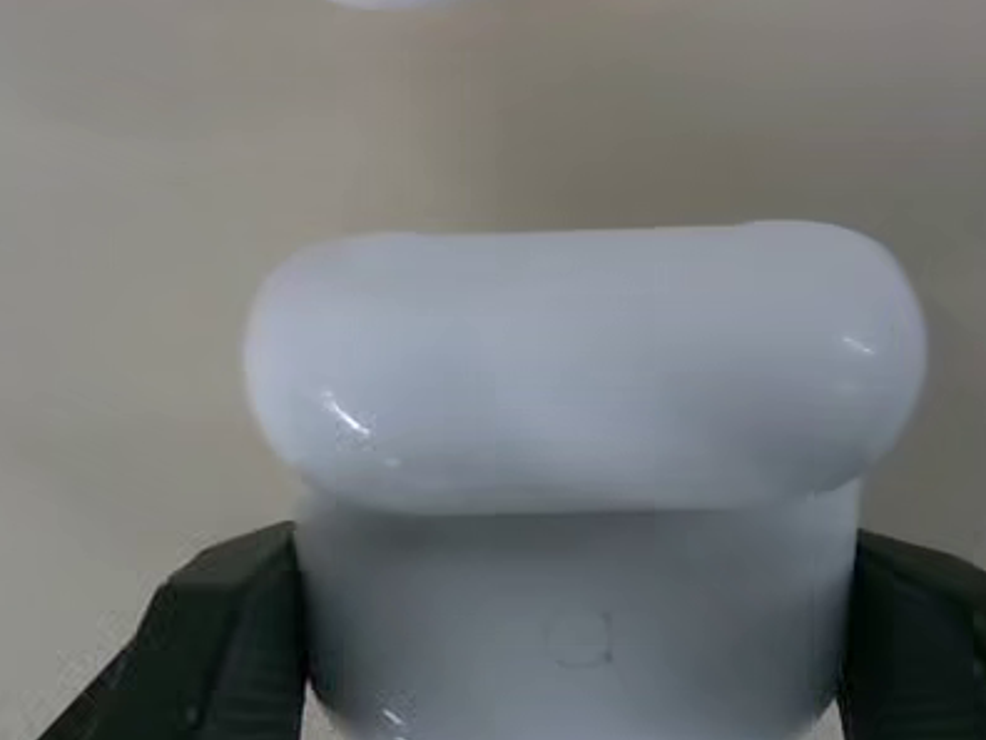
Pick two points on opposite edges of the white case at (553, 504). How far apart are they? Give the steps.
Actual span ~ 4.7 cm
Edge pixels: (299, 513), (859, 494)
Span in pixels = sqrt((859 - 299)**2 + (513 - 494)**2) = 560 px
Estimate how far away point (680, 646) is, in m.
0.084
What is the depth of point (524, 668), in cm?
8.6
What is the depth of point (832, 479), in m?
0.075
